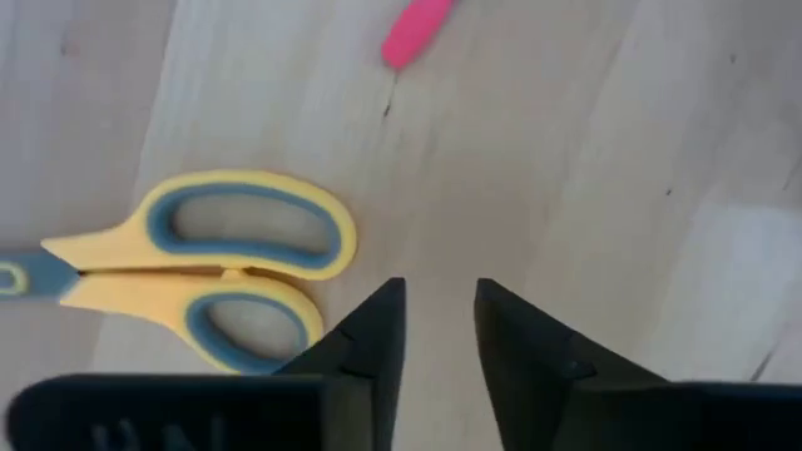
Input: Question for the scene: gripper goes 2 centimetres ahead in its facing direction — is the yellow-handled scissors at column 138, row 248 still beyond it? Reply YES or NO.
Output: YES
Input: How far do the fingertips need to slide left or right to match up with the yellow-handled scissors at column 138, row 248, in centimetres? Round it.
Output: 10 centimetres to the left
